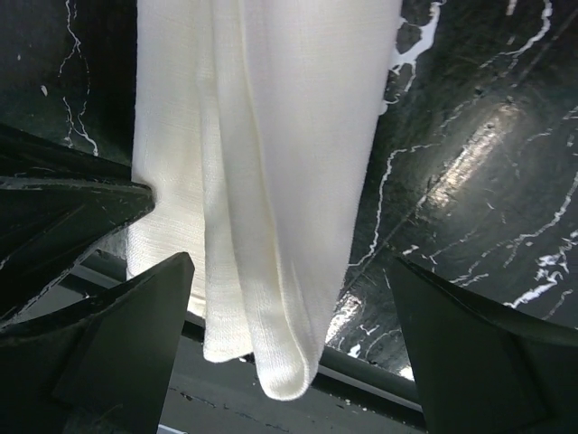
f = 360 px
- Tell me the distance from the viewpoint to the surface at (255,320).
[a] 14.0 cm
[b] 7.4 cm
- a
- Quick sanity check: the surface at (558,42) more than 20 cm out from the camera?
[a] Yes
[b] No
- b
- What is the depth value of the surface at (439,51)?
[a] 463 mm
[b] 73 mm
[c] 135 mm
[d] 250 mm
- c
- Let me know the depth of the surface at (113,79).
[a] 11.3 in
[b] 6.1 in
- b
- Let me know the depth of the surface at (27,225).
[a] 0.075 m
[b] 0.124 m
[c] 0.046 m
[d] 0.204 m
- b
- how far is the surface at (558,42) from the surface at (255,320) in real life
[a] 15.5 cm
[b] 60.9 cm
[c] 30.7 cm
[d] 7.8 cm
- a
